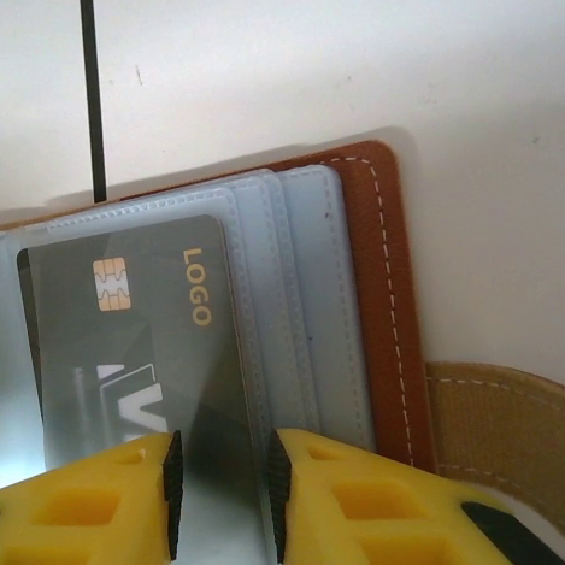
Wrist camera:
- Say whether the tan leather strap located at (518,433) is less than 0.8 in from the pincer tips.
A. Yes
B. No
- B
